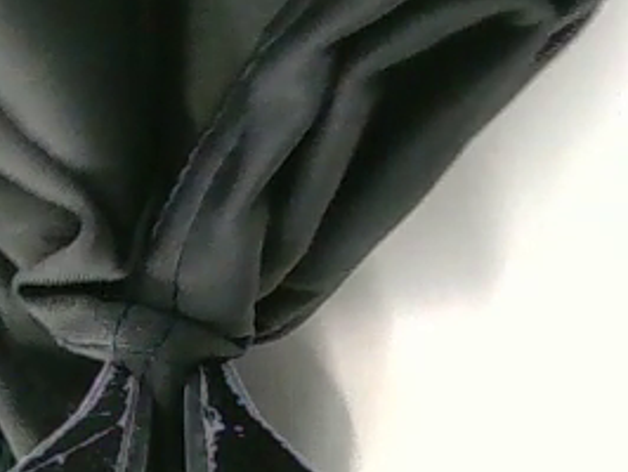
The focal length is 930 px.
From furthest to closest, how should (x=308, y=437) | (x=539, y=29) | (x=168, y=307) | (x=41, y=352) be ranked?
(x=308, y=437)
(x=41, y=352)
(x=168, y=307)
(x=539, y=29)

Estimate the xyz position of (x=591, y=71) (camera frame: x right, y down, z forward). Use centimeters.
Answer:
(3.3, -2.0, 11.4)

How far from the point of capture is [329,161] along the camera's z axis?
121 millimetres

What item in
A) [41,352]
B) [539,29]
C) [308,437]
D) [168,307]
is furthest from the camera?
[308,437]

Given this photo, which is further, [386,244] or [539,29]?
[386,244]

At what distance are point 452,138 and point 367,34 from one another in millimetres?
18

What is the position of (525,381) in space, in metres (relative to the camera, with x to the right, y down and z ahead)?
(0.034, 0.023, 0.155)

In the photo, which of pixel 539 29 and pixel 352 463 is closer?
pixel 539 29

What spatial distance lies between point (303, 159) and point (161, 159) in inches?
0.79

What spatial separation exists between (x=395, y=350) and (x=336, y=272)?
28 mm

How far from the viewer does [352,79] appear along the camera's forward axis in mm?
113

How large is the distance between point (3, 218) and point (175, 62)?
4.0 cm

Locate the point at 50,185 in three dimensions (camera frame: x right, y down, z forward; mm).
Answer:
(-37, -7, 127)

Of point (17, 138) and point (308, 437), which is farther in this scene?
point (308, 437)

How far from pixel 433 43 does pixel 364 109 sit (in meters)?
0.012

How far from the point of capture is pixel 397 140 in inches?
4.74

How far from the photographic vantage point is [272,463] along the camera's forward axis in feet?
0.305

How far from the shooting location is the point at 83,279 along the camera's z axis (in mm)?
133

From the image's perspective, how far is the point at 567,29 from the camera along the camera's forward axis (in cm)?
10.9

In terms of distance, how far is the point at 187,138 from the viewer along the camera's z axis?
123 mm

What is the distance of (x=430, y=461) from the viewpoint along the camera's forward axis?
17.7 centimetres

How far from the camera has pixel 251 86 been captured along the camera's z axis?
0.113 m

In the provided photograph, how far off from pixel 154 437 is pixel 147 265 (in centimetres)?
3.3
